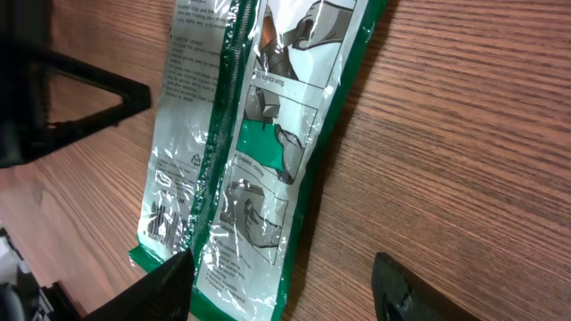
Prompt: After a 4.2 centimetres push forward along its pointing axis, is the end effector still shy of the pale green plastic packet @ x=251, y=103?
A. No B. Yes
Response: B

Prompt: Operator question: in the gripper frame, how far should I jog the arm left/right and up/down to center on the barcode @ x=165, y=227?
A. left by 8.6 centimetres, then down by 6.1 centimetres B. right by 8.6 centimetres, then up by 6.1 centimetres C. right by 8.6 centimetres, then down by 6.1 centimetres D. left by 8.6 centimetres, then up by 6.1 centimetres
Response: A

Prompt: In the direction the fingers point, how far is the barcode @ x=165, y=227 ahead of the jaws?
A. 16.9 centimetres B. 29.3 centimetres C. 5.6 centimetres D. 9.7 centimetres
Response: D

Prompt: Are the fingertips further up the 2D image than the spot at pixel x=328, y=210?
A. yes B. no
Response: B

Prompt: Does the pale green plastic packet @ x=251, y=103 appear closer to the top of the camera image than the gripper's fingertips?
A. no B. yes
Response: B

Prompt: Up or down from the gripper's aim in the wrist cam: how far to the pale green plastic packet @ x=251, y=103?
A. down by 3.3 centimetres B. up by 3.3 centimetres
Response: B

